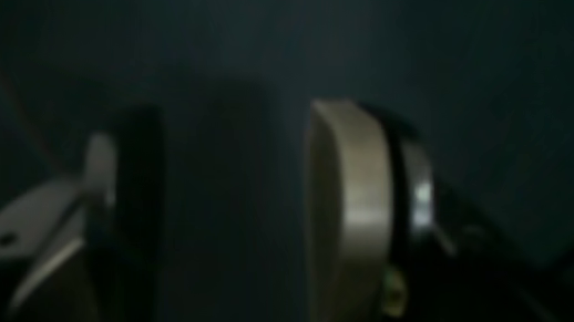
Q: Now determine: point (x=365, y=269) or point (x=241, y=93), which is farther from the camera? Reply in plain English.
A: Point (x=241, y=93) is deeper.
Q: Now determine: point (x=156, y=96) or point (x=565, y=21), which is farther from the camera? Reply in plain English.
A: Point (x=156, y=96) is deeper.
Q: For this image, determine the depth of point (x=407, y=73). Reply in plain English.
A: Around 17.3 centimetres.
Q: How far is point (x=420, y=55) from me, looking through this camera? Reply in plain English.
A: 17.2 centimetres or so.
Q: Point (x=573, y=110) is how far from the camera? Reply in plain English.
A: That's 16.7 centimetres.
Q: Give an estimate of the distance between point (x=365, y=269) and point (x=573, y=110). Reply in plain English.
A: That's roughly 10.8 centimetres.
